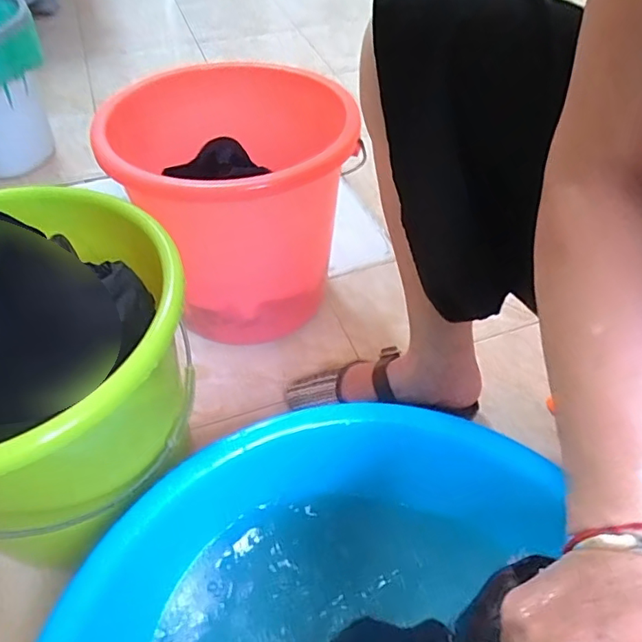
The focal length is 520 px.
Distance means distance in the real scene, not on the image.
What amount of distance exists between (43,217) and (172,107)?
0.832 ft

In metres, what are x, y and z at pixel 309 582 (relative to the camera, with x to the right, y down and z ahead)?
(-0.011, 0.254, 0.510)

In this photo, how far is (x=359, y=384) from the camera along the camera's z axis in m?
0.69

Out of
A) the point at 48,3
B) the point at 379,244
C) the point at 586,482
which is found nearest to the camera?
the point at 586,482

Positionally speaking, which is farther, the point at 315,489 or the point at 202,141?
the point at 202,141

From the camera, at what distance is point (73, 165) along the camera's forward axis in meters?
1.05

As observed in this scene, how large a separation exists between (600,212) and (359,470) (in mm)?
346

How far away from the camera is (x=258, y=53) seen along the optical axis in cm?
163.9

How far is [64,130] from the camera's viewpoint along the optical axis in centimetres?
112.5

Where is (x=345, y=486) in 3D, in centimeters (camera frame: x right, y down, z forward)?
(2.5, 17.2, 54.3)

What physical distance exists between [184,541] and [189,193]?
1.111ft

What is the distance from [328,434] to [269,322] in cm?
25.6

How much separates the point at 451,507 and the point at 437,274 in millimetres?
238

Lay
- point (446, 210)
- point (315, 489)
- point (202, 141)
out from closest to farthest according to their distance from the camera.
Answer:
point (446, 210), point (315, 489), point (202, 141)

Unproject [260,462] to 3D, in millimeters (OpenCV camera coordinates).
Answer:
(-58, 136, 503)

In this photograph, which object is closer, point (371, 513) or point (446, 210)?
point (446, 210)

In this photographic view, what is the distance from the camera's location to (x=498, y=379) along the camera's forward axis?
0.73 m

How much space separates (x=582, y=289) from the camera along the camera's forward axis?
291mm

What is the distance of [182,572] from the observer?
19.59 inches

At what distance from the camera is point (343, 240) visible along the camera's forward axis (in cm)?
96.5

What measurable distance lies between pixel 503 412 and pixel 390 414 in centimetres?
27.0

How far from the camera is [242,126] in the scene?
769 mm
